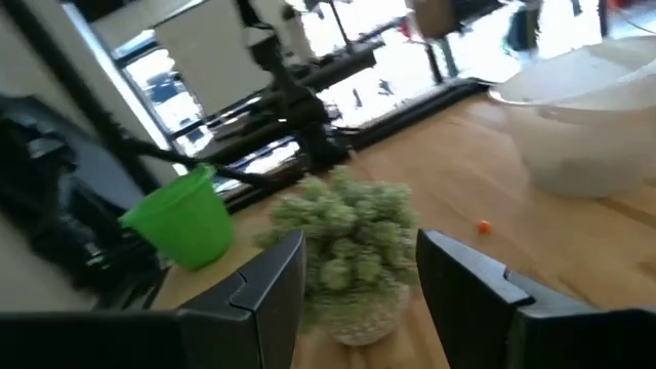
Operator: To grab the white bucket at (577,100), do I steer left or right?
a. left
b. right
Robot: b. right
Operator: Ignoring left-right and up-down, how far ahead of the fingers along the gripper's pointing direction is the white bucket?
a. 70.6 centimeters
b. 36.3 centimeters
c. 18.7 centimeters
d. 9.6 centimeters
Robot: c. 18.7 centimeters
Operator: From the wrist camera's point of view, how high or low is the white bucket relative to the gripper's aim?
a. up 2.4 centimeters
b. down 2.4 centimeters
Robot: a. up 2.4 centimeters
